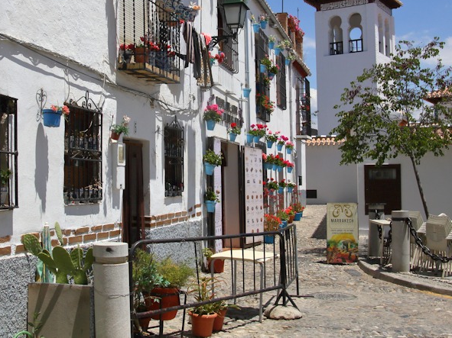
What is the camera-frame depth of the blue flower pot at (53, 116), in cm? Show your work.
Edge pixels: (41, 114), (62, 114)
Real size parallel to the image plane ≈ 21.3 cm
Size in the image = 62 - 41 = 21 px
Focal length ≈ 670 px
Distance from the camera = focal length · real size / size in the image = 670 · 21.3 / 21 = 679.6 cm
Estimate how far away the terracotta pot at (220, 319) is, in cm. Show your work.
Edge pixels: (224, 307), (218, 332)
Real size parallel to the image plane ≈ 27.2 cm
Size in the image = √((224 - 218)² + (332 - 307)²) = 26 px
Distance from the camera = focal length · real size / size in the image = 670 · 27.2 / 26 = 700.9 cm
